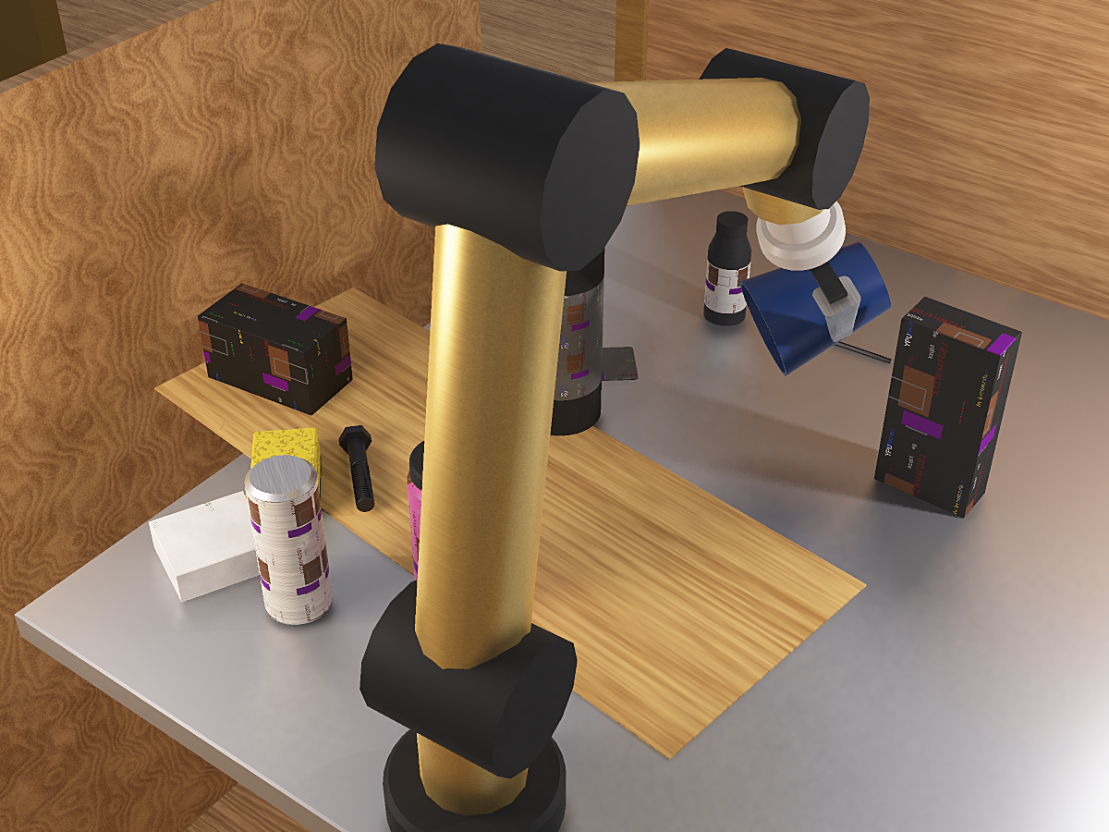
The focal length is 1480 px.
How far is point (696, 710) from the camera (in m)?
1.08
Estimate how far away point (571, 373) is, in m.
1.30
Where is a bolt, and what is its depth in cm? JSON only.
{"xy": [359, 464], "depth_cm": 127.7}
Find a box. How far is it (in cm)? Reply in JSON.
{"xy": [276, 348], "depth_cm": 133.4}
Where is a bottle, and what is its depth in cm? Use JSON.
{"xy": [727, 270], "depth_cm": 144.3}
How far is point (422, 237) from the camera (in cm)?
188.7
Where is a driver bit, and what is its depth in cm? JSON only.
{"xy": [864, 352], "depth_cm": 144.0}
